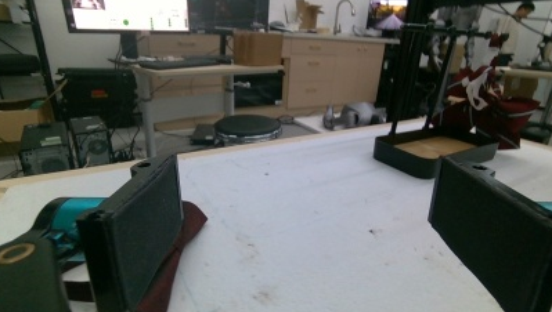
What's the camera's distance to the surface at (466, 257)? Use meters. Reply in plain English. 0.08 m or so.
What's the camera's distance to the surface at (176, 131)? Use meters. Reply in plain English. 2.36 m or so.
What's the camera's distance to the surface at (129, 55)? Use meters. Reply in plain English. 1.57 m or so.
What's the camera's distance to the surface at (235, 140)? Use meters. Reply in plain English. 1.27 m or so.
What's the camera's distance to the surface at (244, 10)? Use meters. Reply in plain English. 1.83 m or so.
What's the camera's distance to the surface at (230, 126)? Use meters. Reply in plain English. 1.33 m or so.
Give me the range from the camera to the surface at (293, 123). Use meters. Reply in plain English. 2.82 m or so.
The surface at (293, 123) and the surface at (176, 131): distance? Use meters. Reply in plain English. Somewhere around 1.07 m.
